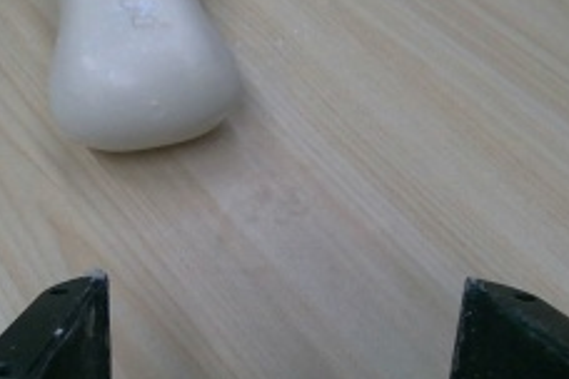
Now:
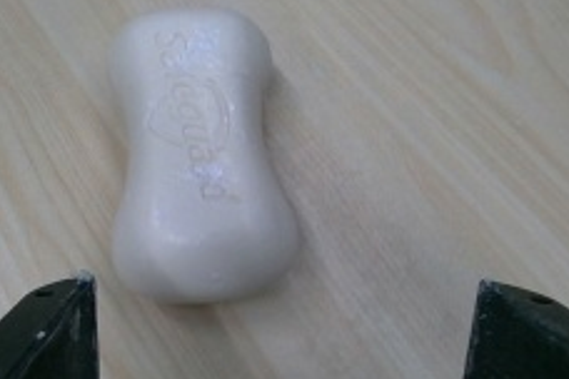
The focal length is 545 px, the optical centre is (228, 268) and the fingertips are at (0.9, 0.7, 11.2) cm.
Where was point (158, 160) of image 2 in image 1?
[87, 0]
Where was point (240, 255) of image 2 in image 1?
[176, 80]
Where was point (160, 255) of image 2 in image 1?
[95, 89]
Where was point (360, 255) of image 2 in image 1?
[309, 108]
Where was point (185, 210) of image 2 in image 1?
[117, 41]
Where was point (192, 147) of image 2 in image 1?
out of view
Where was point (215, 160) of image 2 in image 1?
out of view
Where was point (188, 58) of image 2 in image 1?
out of view
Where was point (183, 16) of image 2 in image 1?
out of view
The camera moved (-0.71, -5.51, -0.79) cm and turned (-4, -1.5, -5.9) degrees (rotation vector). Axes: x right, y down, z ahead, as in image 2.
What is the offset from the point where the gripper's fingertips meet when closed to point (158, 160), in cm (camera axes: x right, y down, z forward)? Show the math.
Same point in image 1: (87, 0)
Lens distortion: small
With the camera's turn undone = (87, 0) rotated by (4, 1.5, 5.9) degrees = (128, -60)
Shift in y = -60 − 160 = -220 px
Pixels from centre = -60 − 268 = -328 px
Depth = (focal length × move down − pixels from centre × move ahead) / shift = (545 × (-5.51) − (-328) × (-0.79)) / (-220) = (-3002.95 − 259.12) / (-220) = -3262.07 / (-220) = 14.8 cm
Right of the camera = (x − centre x) × depth / focal length = (158 − 228) × 14.8 / 545 = -1.9 cm
Down from the camera = (y − centre y) × depth / focal length = (160 − 268) × 14.8 / 545 = -2.9 cm
Offset = (right, down, depth) − fingertips = (-1.9, -2.9, 14.8) − (0.9, 0.7, 11.2) = (-2.8, -3.6, 3.6) cm
Between the fingers? no
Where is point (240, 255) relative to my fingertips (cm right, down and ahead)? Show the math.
Same point in image 1: (176, 80)
Lens distortion: small
With the camera's turn undone = (176, 80) rotated by (4, 1.5, 5.9) degrees = (211, 33)
Shift in y = 33 − 255 = -222 px
Pixels from centre = 33 − 268 = -235 px
Depth = (focal length × move down − pixels from centre × move ahead) / shift = (545 × (-5.51) − (-235) × (-0.79)) / (-222) = (-3002.95 − 185.65) / (-222) = -3188.6 / (-222) = 14.4 cm
Right of the camera = (x − centre x) × depth / focal length = (240 − 228) × 14.4 / 545 = 0.3 cm
Down from the camera = (y − centre y) × depth / focal length = (255 − 268) × 14.4 / 545 = -0.3 cm
Offset = (right, down, depth) − fingertips = (0.3, -0.3, 14.4) − (0.9, 0.7, 11.2) = (-0.6, -1.0, 3.2) cm
Between the fingers? no
